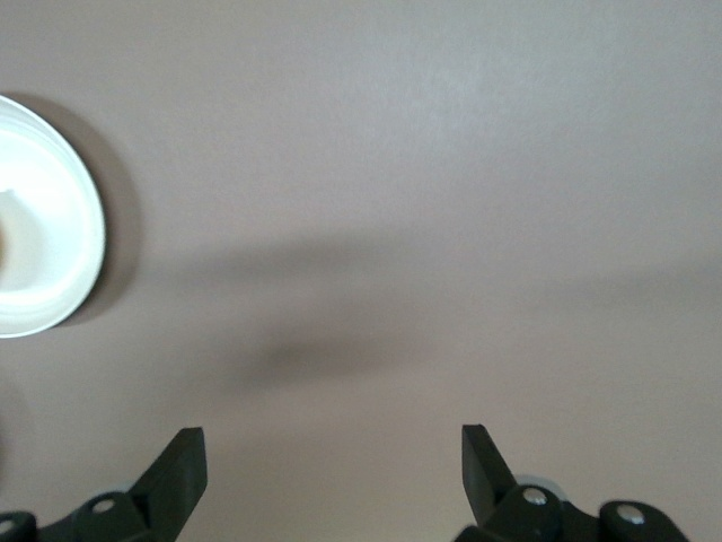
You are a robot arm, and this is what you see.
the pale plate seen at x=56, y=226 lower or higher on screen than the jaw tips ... higher
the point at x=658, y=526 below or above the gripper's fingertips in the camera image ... below
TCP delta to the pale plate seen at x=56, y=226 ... left 23.8 centimetres / up 7.5 centimetres / forward 20.1 centimetres
